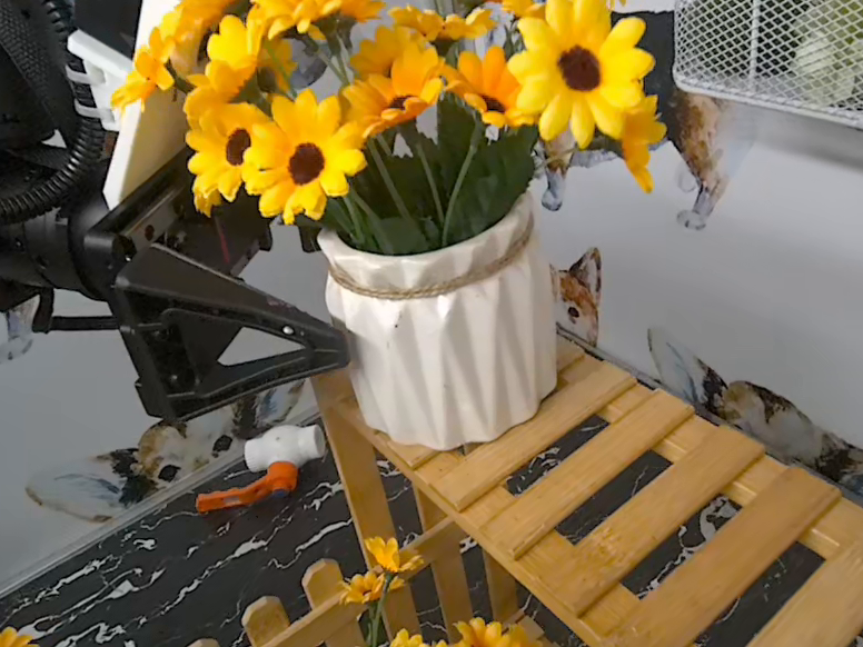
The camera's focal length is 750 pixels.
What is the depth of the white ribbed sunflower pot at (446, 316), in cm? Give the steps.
Physical size ≈ 8.0 cm
Opposite edges: (349, 347), (552, 308)
Apparent size = √((552 - 349)² + (347 - 308)²) = 207 px
Distance = focal length · physical size / apparent size = 750 · 8.0 / 207 = 29.0 cm
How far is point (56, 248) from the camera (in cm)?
31.3
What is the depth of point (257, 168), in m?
0.22
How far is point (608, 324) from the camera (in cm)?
82.0
